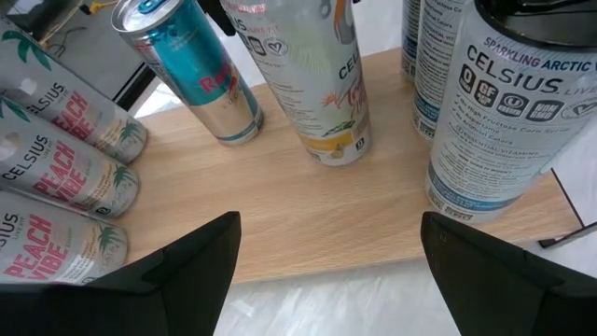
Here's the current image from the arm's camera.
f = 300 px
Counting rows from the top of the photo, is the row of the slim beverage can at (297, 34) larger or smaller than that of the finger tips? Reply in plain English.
The row number is smaller for the slim beverage can at (297, 34).
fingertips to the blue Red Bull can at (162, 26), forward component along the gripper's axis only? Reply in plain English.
Something like 99 millimeters.
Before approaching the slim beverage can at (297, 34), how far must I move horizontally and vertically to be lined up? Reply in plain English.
Move 12 millimeters to the left and 67 millimeters up.
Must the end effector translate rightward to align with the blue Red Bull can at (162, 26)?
nope
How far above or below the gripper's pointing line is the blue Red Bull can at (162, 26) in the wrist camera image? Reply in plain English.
Jog 75 millimeters up.
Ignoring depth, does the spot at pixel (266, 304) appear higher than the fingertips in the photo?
Nope.
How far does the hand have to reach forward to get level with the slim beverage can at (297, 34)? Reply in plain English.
52 millimeters.
